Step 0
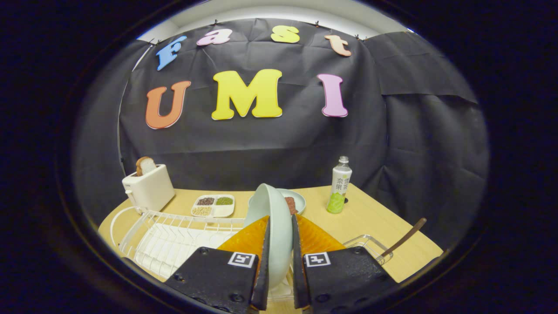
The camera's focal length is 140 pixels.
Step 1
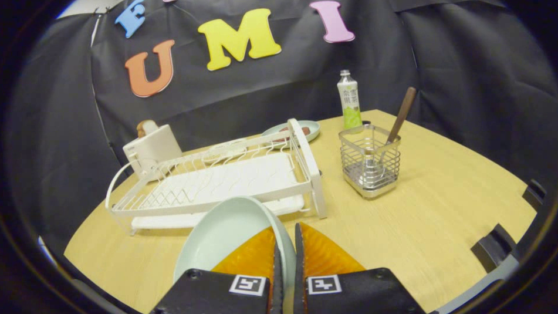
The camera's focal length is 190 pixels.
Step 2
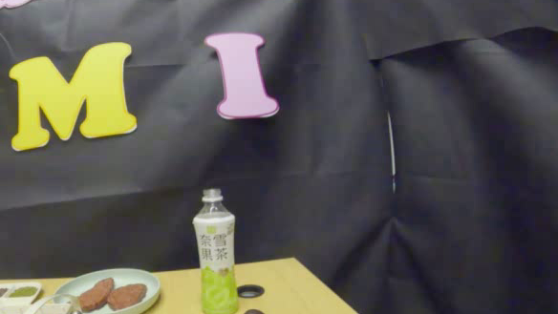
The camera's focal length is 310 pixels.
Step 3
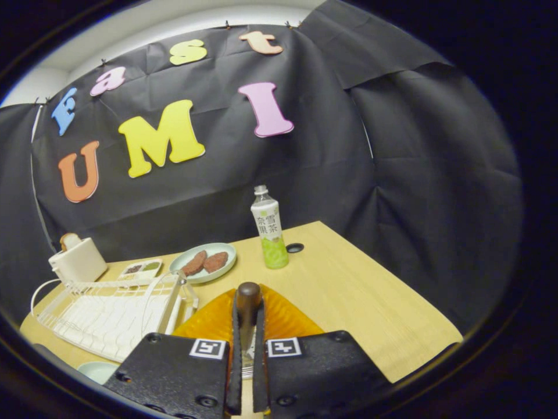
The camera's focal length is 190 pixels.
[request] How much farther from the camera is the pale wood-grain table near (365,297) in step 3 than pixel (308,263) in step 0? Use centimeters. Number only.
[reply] 22
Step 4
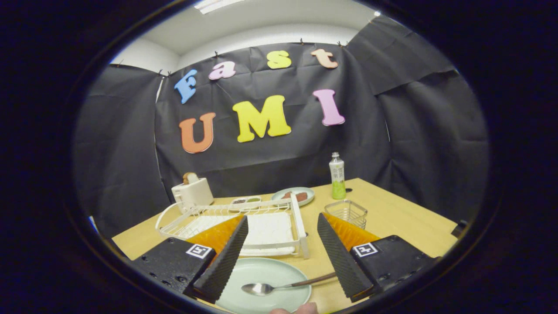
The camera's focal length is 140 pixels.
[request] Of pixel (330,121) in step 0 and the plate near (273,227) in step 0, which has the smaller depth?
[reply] plate near (273,227) in step 0
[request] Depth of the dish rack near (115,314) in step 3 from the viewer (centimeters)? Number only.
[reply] 22
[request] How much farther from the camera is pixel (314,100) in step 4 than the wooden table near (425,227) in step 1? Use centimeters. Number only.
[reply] 64
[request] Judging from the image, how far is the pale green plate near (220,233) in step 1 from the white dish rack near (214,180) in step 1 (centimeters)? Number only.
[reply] 24
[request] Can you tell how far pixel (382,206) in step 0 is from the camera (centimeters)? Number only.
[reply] 41
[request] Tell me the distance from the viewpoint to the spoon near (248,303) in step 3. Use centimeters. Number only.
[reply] 10
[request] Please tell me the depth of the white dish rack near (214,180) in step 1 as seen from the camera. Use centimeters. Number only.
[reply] 44
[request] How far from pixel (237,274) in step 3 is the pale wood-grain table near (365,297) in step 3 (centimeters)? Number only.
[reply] 30
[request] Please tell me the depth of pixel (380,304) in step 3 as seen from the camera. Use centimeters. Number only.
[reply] 24
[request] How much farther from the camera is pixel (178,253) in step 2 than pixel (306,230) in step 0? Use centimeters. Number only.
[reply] 57
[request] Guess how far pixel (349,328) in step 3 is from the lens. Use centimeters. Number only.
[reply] 21
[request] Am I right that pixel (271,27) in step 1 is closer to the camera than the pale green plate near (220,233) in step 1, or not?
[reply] No.
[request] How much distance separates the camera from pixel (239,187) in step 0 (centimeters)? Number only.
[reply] 66
